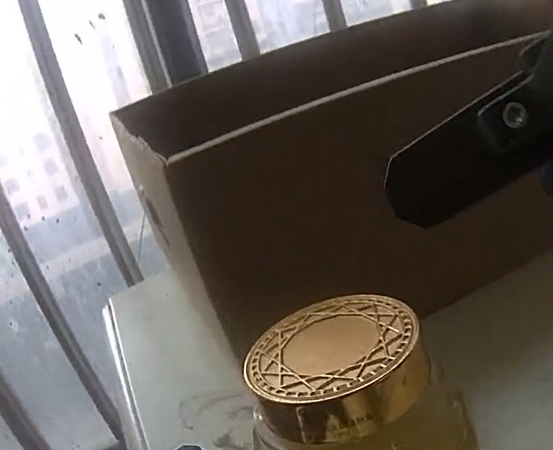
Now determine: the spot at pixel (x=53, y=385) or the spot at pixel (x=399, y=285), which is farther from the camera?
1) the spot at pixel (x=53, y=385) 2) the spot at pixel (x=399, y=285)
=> 1)
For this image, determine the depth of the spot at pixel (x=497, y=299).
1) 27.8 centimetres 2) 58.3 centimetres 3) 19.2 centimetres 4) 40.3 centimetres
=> 1)
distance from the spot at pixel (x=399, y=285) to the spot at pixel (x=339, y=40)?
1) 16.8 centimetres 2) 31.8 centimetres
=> 2)
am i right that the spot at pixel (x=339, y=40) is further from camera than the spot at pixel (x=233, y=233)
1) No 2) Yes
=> 2)
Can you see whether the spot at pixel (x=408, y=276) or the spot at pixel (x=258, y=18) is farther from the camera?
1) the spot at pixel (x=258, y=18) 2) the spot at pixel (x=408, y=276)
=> 1)
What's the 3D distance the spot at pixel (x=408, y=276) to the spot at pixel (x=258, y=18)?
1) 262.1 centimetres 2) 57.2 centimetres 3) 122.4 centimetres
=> 2)
